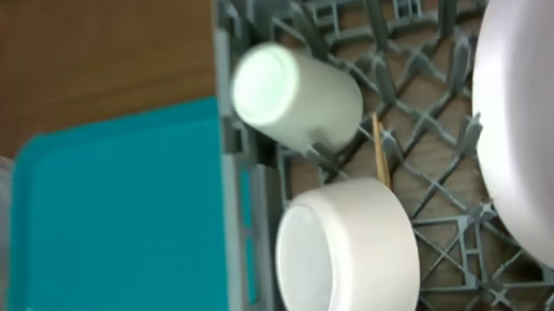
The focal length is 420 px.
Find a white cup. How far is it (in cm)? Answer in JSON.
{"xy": [293, 91], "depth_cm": 28.0}
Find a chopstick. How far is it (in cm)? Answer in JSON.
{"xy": [380, 151], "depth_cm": 33.2}
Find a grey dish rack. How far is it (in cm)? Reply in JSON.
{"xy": [234, 165], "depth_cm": 29.9}
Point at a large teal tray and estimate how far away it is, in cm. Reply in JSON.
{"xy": [125, 242], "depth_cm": 43.6}
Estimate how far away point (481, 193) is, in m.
0.323
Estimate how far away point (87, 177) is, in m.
0.466
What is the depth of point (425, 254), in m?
0.329
